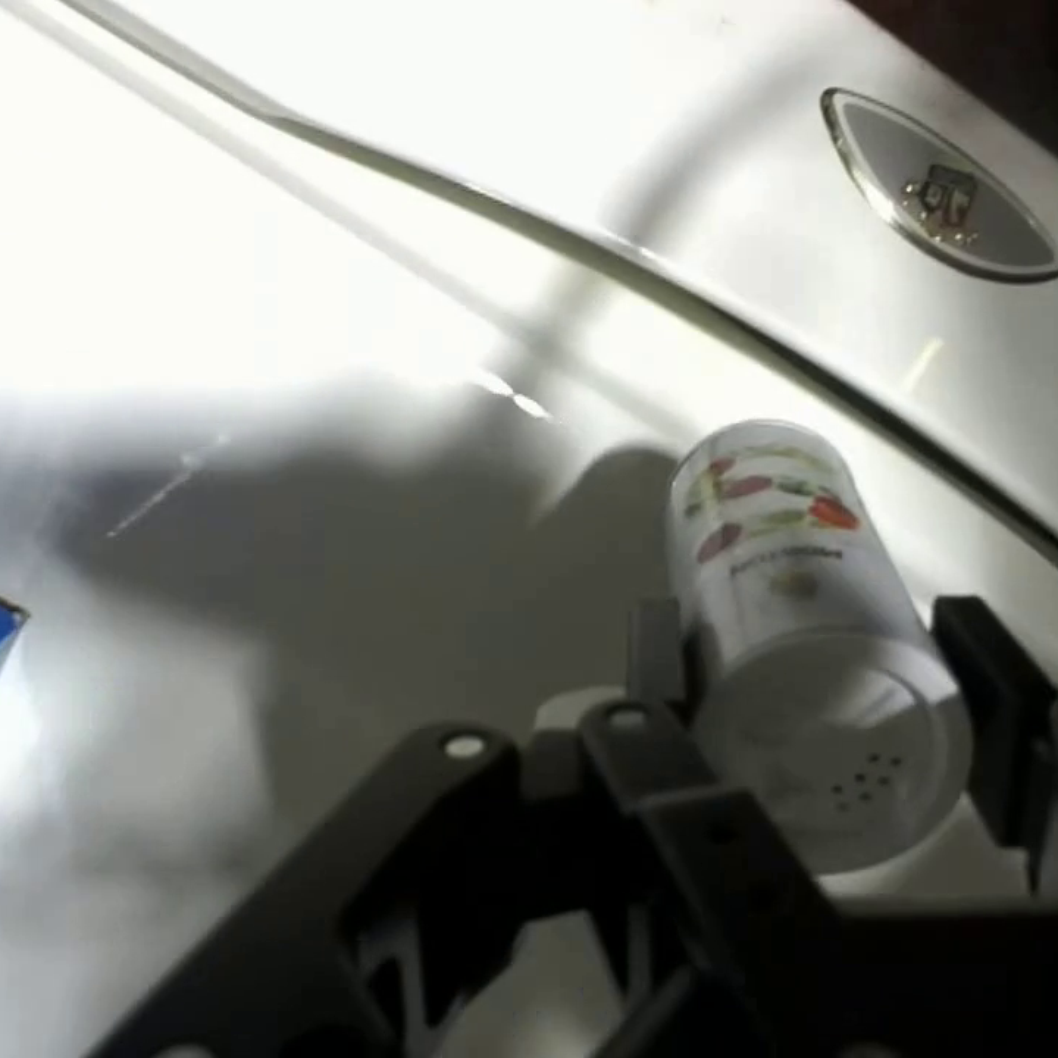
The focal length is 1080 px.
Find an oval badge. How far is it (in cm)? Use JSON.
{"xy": [936, 196], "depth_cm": 36.6}
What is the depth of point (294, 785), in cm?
32.5
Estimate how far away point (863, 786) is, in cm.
15.2
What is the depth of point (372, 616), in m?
0.323
